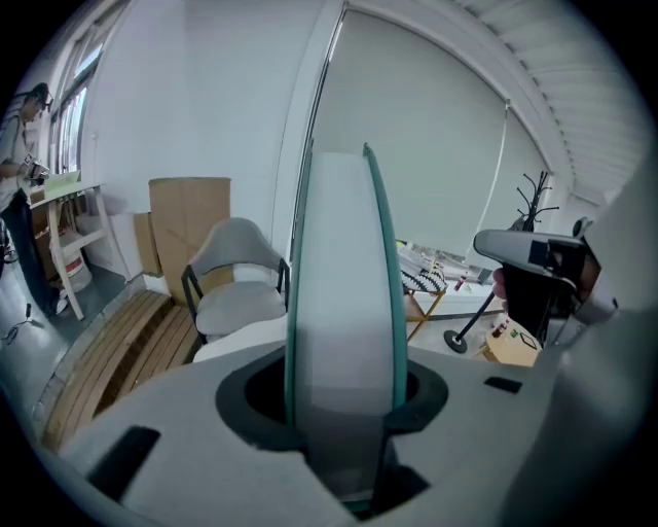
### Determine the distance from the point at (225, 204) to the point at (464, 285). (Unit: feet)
7.9 feet

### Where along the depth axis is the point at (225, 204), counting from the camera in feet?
2.5 feet

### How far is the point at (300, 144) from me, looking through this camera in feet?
2.2 feet

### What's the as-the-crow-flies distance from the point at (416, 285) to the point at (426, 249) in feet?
3.2 feet

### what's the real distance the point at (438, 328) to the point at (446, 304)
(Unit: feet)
0.9 feet

